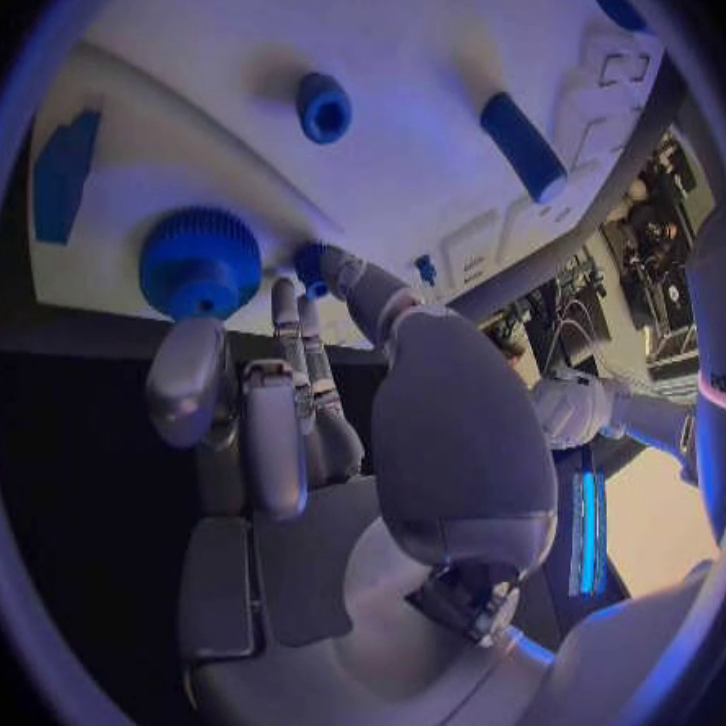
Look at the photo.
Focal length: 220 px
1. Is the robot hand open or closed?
Partly open
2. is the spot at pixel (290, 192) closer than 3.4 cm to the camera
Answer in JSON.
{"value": false}
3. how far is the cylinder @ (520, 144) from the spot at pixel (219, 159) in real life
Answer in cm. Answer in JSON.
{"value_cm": 11.7}
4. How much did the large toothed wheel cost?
Can't tell from the photo
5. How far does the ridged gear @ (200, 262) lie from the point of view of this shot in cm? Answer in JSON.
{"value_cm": 7.4}
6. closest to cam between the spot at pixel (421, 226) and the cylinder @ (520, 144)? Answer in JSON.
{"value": "cylinder @ (520, 144)"}
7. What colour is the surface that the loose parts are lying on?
White
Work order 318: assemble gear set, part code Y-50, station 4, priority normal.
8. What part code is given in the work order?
Y-50
